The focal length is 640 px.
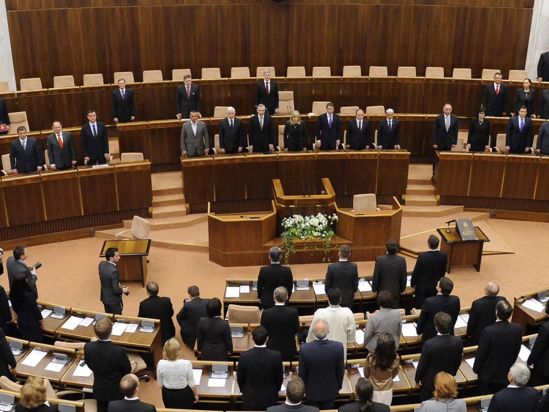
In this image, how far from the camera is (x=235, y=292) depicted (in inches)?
300

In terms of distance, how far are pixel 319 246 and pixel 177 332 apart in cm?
256

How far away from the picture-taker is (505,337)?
5427 millimetres

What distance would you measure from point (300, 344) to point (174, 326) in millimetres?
2060

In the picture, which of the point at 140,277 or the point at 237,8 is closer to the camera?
the point at 140,277

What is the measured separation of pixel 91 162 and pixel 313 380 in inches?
257

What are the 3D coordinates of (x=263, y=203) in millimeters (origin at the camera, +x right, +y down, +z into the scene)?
(-177, -42, 10827)

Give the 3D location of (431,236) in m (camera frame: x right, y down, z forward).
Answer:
(1.71, 0.33, 6.96)

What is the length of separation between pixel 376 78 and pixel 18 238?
7.21 metres

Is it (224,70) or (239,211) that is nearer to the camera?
(239,211)

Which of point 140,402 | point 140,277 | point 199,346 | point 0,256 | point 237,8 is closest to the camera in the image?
point 140,402

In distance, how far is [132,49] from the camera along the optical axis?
1334 centimetres

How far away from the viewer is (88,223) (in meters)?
10.5

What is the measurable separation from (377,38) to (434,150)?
3.74 metres

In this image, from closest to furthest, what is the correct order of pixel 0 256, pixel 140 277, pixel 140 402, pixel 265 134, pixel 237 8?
pixel 140 402, pixel 0 256, pixel 140 277, pixel 265 134, pixel 237 8

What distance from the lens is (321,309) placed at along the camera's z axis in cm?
569

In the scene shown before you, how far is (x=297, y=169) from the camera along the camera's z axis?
10.5m

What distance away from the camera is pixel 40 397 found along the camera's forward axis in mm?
4457

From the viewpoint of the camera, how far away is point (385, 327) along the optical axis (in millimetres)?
5763

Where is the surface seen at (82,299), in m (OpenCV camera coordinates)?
(-2.56, 1.24, 8.62)

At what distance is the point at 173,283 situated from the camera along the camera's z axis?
9.07 metres

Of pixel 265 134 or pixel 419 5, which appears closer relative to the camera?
pixel 265 134

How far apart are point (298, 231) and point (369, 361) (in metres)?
4.35
